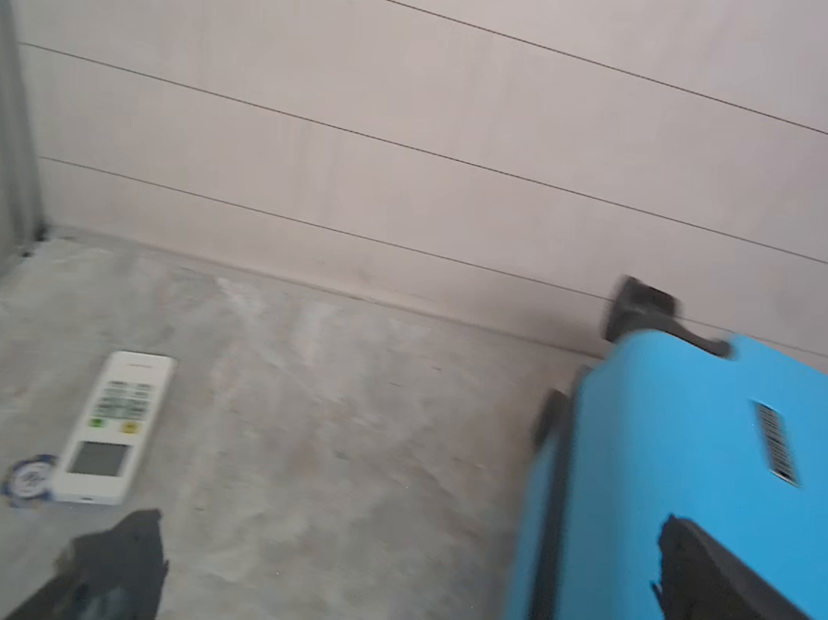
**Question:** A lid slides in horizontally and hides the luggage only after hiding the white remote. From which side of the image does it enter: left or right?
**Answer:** left

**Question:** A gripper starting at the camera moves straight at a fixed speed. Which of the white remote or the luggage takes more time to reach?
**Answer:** the white remote

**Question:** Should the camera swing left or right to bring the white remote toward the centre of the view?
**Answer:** left

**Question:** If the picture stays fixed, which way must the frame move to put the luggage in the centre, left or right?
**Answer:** right

